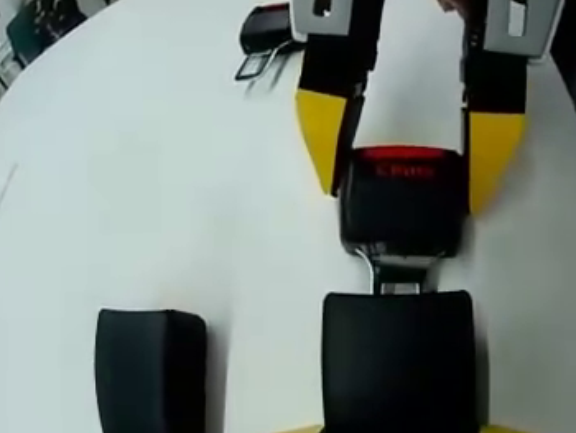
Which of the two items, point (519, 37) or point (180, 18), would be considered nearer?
point (519, 37)

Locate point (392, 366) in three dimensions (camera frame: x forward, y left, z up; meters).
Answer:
(0.092, -0.029, -0.044)

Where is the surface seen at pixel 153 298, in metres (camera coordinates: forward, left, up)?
(0.172, 0.073, -0.040)

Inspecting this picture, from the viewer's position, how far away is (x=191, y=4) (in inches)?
14.37

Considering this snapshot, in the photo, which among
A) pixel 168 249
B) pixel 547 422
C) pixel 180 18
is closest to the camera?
pixel 547 422

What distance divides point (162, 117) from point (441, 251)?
21.7cm

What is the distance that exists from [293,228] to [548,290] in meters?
0.12

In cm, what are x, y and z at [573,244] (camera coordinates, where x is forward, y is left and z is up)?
(11.5, -12.3, -0.9)

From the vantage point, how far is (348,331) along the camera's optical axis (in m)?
0.10

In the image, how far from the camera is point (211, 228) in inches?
7.05

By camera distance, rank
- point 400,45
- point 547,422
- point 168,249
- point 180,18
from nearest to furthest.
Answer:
point 547,422 → point 168,249 → point 400,45 → point 180,18

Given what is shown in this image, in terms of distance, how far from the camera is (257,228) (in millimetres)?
169

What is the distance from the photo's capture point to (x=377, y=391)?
9.1cm

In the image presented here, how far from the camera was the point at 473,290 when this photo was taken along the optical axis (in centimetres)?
12.3

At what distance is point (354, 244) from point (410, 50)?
0.491ft

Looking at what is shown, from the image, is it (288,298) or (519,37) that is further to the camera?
(288,298)

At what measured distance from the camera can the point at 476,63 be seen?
3.94 inches

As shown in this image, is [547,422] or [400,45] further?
[400,45]

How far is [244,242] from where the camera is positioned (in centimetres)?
16.8

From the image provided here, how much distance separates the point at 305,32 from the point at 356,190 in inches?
2.57

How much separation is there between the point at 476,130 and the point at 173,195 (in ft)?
0.54

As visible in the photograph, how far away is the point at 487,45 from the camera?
95 mm

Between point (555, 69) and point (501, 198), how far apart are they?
0.12 m
